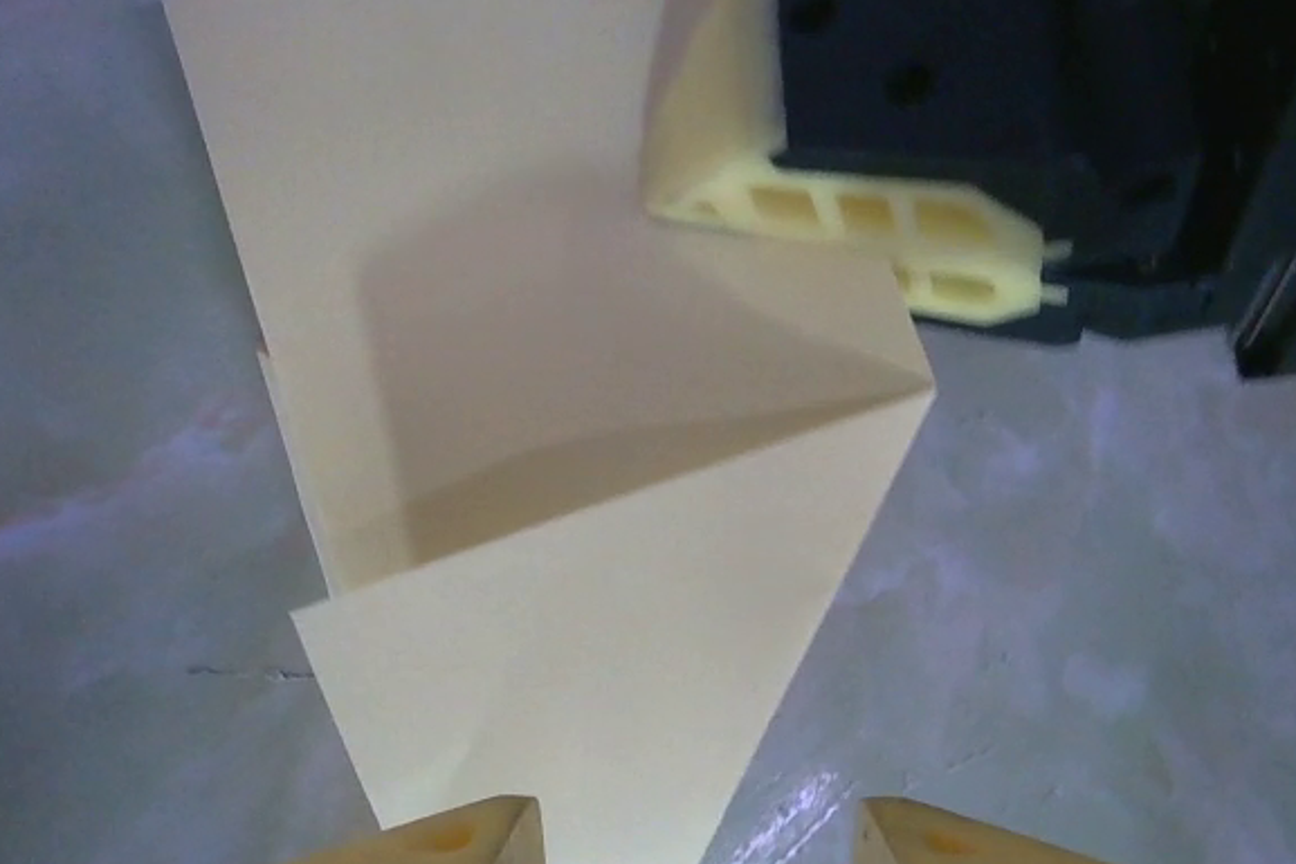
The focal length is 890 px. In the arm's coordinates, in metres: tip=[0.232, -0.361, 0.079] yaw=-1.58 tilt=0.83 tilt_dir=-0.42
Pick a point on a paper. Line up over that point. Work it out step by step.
Paper: at (594, 438)
Going straight down, the gripper lands at: (598, 768)
Offset right in the image ≈ -0.004 m
Offset up in the image ≈ 0.048 m
Image right, in the arm's axes = (cos(yaw), sin(yaw)) = (cos(-1.58), sin(-1.58)) = (-0.009, -1.000)
Image up, in the arm's axes = (-sin(yaw), cos(yaw)) = (1.000, -0.009)
Move = offset right × image right + offset up × image up = -0.004 × (-0.009, -1.000) + 0.048 × (1.000, -0.009) = (0.048, 0.004) m
Target = tip + move = (0.232, -0.361) + (0.048, 0.004) = (0.280, -0.357) m
Length of the move = √(0.048² + 0.004²) = 0.048 m
Lined up to begin with (within 0.02 m)? 0.048 ≥ 0.02, so no
